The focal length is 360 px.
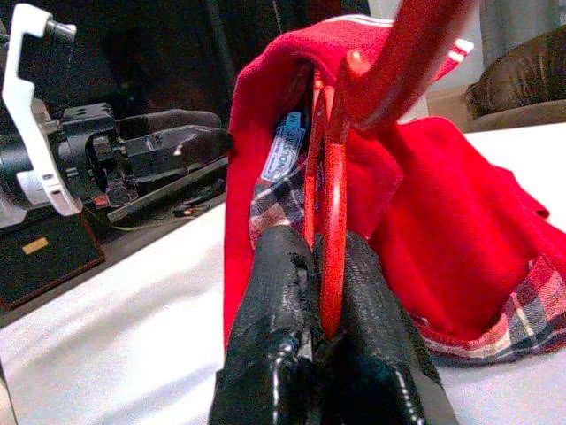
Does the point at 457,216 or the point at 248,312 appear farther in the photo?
the point at 457,216

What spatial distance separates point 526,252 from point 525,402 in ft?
0.248

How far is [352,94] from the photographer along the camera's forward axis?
2.46 inches

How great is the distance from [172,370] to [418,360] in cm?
29.7

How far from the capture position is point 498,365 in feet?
0.674

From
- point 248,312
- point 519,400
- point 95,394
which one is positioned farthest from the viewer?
point 95,394

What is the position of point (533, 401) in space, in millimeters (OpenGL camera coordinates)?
(126, -97, -184)

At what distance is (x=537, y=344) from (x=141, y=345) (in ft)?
1.068

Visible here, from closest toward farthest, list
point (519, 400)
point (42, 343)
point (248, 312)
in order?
1. point (248, 312)
2. point (519, 400)
3. point (42, 343)

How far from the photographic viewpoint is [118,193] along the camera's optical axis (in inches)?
8.54

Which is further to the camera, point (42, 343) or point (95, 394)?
point (42, 343)

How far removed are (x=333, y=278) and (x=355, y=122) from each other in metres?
0.027

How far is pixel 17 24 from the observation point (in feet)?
0.567

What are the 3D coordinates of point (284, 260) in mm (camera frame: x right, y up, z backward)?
(0, -10, -68)

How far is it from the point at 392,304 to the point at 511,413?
174mm

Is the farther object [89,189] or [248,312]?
[89,189]

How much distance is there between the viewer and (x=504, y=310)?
7.61 inches

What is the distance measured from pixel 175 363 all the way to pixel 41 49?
0.830 ft

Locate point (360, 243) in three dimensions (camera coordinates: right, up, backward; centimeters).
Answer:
(1.7, -0.8, -7.9)

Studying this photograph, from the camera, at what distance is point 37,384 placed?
0.356 m

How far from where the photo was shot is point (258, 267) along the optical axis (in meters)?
0.069

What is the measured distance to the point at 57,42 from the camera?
181 mm

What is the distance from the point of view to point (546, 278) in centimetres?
19.0
